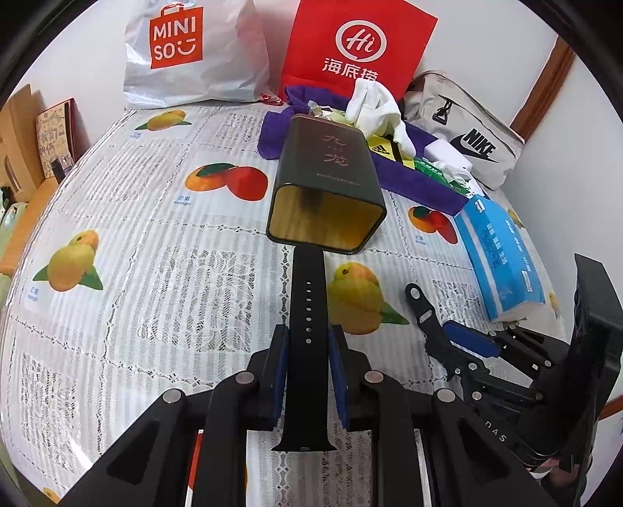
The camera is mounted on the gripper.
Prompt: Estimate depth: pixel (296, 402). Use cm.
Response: 10.1 centimetres.

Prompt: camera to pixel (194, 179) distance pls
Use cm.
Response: 20.5 centimetres.

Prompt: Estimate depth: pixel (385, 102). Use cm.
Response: 22.4 centimetres.

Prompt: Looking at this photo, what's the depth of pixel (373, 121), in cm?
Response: 24.0 centimetres.

